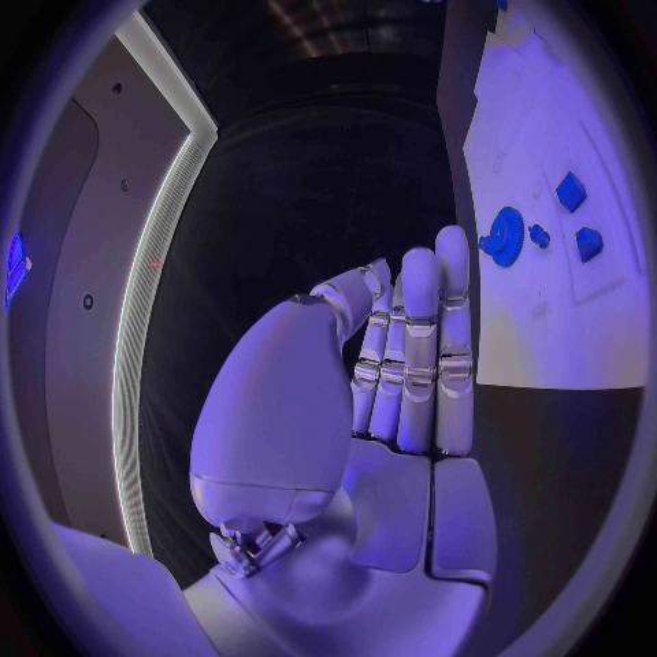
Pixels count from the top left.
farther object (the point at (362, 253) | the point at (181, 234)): The point at (181, 234).
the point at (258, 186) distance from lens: 721 mm.
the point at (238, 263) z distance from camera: 680 mm.
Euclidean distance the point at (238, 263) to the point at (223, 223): 260 mm.
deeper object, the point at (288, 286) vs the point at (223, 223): The point at (223, 223).
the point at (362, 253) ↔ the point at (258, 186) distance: 586 mm.
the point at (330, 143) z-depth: 631 mm.
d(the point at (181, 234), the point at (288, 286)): 978 mm.
